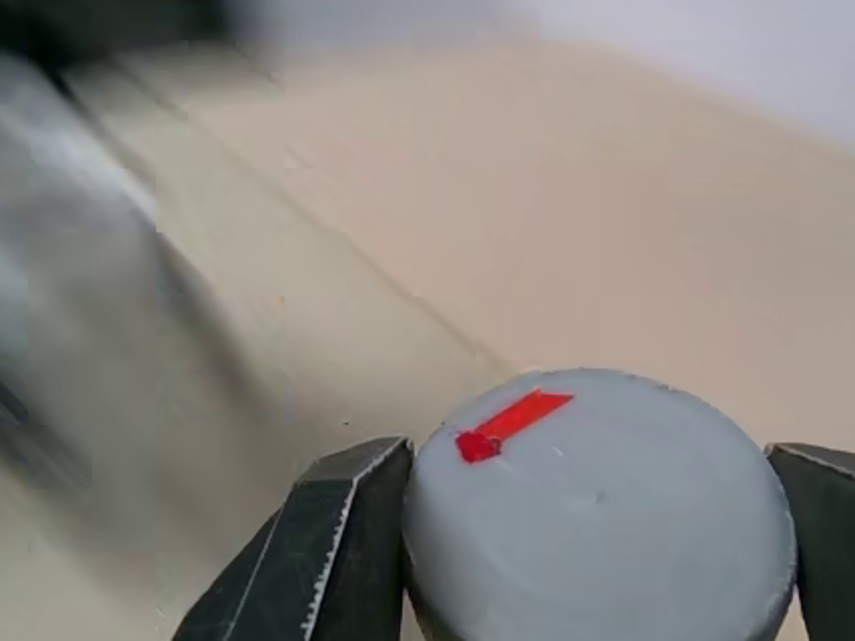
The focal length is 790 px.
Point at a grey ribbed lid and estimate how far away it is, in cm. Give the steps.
Pixel: (601, 527)
Edge pixels: (409, 550), (793, 550)
Apparent span = 793 − 409 = 384 px
Real span ≈ 4.3 cm
Depth = focal length × real span / apparent span = 790 × 4.3 / 384 = 8.8 cm
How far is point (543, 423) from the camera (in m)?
0.10
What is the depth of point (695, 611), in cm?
8.0
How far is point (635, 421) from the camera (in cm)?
10.0
